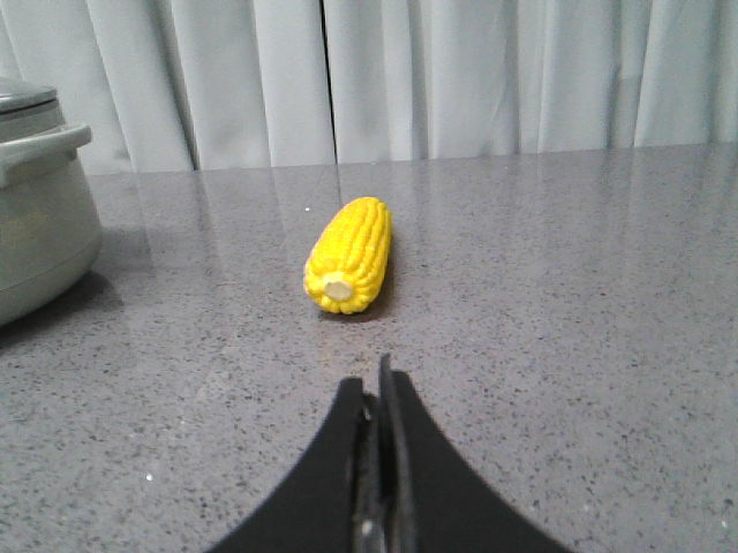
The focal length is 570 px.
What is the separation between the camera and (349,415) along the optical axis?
0.310 feet

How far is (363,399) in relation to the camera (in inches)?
3.97

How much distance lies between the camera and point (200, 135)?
76.9cm

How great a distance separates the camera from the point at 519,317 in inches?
13.76

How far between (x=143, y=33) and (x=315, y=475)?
761 mm

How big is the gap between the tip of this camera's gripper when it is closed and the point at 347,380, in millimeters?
12

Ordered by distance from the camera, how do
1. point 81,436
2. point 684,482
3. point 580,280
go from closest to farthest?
point 684,482 → point 81,436 → point 580,280

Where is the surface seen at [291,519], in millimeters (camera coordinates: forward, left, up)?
(68, 9, -30)

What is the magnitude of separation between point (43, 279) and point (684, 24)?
71.5cm

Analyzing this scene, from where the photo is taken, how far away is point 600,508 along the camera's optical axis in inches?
8.45

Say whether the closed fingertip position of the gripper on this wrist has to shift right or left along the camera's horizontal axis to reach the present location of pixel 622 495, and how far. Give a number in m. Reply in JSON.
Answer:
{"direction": "right", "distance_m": 0.095}

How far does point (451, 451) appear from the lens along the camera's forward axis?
0.084 m

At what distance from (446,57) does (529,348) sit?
0.489 metres

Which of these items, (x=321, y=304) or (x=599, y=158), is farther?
(x=599, y=158)

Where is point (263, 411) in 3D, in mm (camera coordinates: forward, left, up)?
(282, 50, -74)

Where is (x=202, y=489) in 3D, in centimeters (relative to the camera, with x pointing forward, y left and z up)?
(23.8, 6.8, -9.4)

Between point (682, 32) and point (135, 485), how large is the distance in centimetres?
73.5

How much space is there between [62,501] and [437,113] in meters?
0.617

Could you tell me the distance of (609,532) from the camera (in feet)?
0.670

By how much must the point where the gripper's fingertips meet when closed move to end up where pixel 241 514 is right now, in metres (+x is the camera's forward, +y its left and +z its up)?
(0.108, 0.051, -0.067)

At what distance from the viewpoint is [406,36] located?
27.47 inches

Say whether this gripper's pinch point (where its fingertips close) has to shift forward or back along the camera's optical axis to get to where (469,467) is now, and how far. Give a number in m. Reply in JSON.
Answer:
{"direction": "back", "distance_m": 0.037}

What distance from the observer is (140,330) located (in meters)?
0.370

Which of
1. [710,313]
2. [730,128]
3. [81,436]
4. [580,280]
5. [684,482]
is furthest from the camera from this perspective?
[730,128]

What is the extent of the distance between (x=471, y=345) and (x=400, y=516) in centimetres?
26.0

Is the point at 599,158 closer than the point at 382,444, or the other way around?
the point at 382,444

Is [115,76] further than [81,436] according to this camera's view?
Yes
